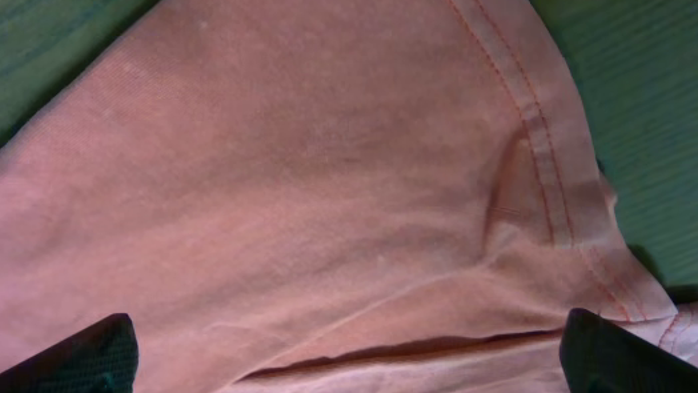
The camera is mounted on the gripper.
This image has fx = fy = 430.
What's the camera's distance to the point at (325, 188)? The depth is 16.3 cm.
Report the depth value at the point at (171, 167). 15.6 cm, roughly.
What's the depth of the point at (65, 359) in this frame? 7.5 cm, roughly.
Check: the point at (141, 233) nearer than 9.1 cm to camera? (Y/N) N
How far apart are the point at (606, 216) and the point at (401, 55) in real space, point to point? My estimate is 10.9 cm.
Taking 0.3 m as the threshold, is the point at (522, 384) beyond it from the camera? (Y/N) N
